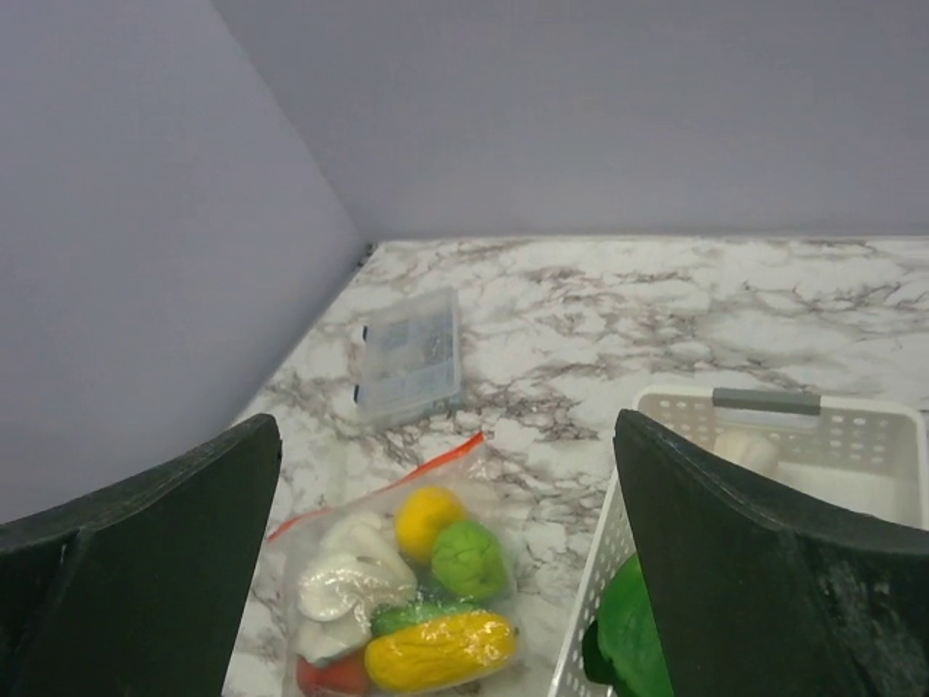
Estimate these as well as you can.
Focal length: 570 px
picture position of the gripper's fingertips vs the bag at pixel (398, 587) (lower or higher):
higher
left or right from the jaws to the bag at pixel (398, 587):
left
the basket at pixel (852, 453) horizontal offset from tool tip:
right 32 centimetres
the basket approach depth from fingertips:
15 centimetres
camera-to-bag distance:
49 centimetres
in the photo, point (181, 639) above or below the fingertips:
below
